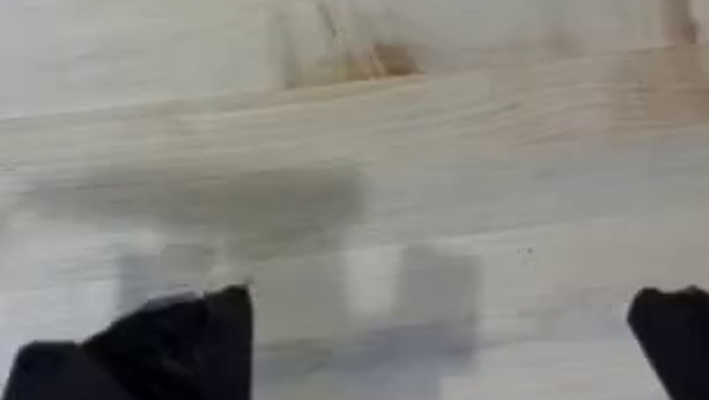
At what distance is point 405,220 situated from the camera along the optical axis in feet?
1.556

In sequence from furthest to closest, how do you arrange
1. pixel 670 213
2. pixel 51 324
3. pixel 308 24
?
pixel 670 213 → pixel 308 24 → pixel 51 324

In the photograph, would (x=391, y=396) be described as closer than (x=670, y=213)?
Yes

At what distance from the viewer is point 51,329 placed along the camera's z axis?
1.426ft

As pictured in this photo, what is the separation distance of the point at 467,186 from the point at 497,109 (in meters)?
0.046

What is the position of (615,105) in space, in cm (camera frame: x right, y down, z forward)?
(14.5, -5.3, 50.1)

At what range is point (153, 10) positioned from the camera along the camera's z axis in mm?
452

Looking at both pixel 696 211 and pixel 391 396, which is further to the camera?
pixel 696 211

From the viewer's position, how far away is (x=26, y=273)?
1.420 feet

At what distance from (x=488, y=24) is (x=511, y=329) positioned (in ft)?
0.561

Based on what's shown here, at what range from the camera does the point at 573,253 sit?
49.2 centimetres

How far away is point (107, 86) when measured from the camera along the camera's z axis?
0.446m

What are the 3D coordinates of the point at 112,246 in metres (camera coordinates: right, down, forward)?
(-0.131, 0.025, 0.442)

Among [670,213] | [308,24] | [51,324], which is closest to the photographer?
[51,324]

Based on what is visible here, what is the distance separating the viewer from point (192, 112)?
0.454m

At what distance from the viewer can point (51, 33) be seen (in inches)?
17.36

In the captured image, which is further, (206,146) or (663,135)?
(663,135)

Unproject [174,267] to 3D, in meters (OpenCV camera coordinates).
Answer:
(-0.098, 0.036, 0.448)

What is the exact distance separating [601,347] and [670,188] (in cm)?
9.9

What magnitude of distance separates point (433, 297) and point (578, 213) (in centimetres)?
9.5

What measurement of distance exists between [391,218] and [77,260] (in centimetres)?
17.4

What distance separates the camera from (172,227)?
1.473 ft
